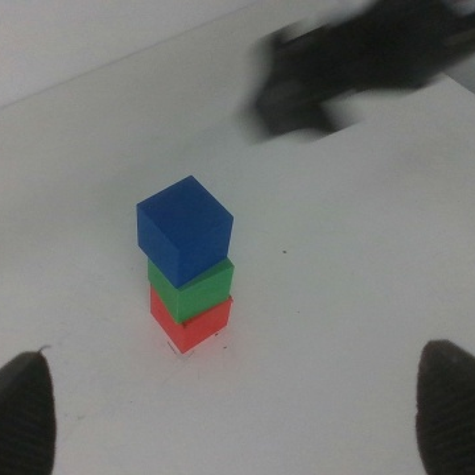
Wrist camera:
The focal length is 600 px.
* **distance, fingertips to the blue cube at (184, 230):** 30.3 cm
